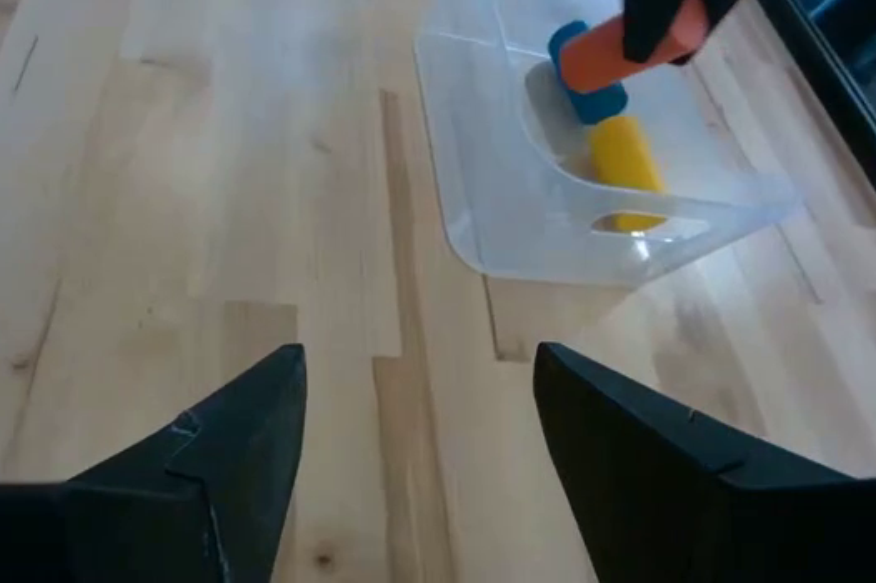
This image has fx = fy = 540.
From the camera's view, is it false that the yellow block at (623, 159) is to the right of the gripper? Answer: No.
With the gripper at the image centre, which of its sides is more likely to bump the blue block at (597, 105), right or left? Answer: Right.
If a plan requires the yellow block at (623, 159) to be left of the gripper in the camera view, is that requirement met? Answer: No.
